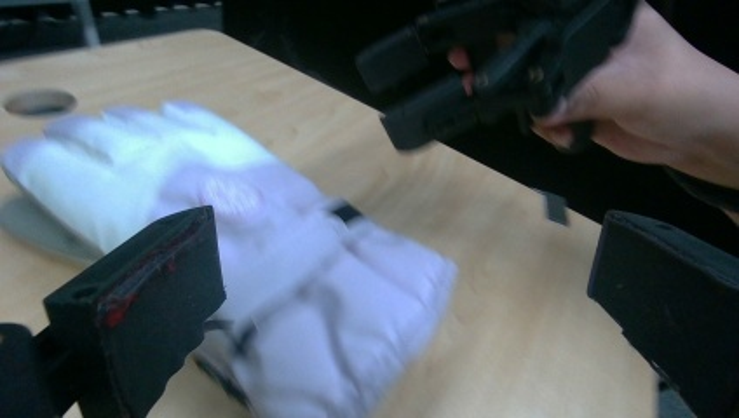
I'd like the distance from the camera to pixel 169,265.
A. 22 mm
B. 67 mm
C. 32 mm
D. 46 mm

B

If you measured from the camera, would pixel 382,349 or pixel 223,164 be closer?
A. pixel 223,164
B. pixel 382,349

B

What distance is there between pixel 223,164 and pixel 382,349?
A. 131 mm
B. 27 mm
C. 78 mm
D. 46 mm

A

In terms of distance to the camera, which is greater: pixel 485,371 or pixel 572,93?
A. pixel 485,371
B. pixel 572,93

A

